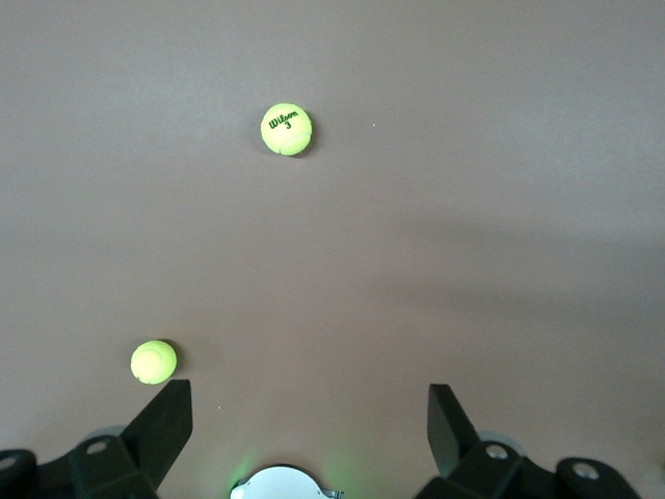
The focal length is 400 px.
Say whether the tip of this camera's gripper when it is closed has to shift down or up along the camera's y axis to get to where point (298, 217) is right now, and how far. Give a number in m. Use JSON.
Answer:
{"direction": "up", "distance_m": 0.117}

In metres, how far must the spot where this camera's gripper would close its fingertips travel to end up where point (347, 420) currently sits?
0.570

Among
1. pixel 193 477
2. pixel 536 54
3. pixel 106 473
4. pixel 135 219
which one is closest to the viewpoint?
pixel 106 473

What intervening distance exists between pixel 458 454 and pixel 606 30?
25.59 inches

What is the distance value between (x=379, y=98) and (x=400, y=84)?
3.4 cm

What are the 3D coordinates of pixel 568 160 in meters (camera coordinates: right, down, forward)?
(0.339, -0.136, 0.582)

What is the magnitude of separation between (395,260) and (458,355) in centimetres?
19.1

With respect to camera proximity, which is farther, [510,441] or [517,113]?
[510,441]

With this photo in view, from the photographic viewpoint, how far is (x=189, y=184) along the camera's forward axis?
60.6 cm

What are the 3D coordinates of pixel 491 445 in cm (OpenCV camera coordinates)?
(4.3, 5.3, 11.1)

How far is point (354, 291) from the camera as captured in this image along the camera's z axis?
63.6 centimetres

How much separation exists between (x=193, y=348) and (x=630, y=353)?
2.336 ft

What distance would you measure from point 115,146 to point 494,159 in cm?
55.9

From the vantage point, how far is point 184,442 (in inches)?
5.70

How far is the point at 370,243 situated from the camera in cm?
61.8

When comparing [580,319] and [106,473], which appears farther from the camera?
[580,319]

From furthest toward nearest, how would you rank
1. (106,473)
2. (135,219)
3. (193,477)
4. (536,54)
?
(193,477), (135,219), (536,54), (106,473)

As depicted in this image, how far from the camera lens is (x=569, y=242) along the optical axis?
608 millimetres

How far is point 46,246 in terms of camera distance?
63.4 centimetres

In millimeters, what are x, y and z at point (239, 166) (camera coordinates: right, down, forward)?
(-143, -129, 597)

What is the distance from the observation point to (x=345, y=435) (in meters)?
0.694

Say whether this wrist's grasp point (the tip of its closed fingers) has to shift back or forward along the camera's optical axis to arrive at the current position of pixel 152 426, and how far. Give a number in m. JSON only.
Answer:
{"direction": "back", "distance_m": 0.045}

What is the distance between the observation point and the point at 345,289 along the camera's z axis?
0.636 meters

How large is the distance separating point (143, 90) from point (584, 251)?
697 millimetres

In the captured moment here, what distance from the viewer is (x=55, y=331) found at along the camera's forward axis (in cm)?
66.6

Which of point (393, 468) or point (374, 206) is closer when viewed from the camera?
point (374, 206)

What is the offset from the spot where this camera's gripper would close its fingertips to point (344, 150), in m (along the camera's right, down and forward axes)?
(0.023, -0.214, 0.423)
